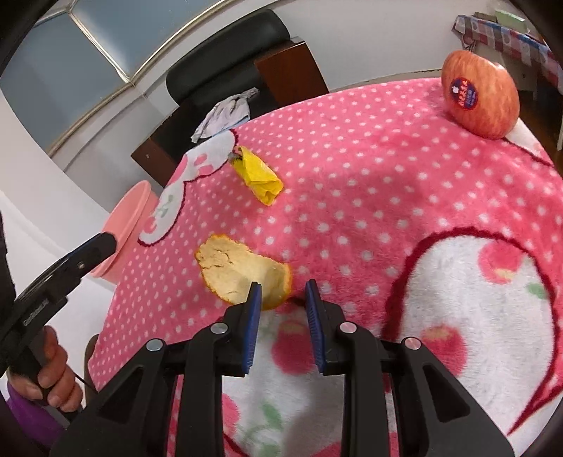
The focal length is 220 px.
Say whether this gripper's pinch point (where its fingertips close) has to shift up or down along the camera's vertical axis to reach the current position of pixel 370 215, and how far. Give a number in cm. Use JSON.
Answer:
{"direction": "up", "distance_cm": 4.7}

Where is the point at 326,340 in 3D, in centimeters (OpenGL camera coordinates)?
(1.7, -4.1, -7.4)

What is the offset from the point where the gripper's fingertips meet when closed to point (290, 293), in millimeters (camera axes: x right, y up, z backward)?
(4, -2, -2)

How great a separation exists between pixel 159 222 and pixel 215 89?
1.073 m

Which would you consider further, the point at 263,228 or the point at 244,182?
the point at 244,182

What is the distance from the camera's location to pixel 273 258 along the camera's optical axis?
6.03 inches

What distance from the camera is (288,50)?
49.2cm

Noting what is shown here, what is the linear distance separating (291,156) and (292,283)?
0.132 meters

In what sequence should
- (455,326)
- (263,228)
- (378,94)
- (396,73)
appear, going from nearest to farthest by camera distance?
(455,326)
(263,228)
(378,94)
(396,73)

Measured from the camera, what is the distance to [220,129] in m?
0.794

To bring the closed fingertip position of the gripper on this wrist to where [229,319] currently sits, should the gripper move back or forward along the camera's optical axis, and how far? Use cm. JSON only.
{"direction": "back", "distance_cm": 4.2}

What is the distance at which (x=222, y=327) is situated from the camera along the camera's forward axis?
0.255 ft

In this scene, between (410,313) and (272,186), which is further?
(272,186)

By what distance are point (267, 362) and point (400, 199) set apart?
133mm

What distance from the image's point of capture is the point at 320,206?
160 millimetres

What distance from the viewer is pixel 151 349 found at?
2.40 inches

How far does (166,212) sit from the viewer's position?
288mm

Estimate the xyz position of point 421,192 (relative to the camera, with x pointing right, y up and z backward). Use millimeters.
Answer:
(94, 26, -123)

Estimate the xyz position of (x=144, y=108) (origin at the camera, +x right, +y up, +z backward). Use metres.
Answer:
(-1.041, 0.930, -1.196)

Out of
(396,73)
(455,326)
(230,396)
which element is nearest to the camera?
(455,326)

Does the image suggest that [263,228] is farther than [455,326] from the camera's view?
Yes

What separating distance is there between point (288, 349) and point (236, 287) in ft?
0.176

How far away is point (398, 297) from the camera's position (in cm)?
9.9

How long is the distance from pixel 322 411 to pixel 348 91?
308 mm

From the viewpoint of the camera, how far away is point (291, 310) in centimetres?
12.5

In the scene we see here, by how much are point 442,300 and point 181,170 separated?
39.8cm

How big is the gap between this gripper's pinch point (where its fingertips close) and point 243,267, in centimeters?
3.4
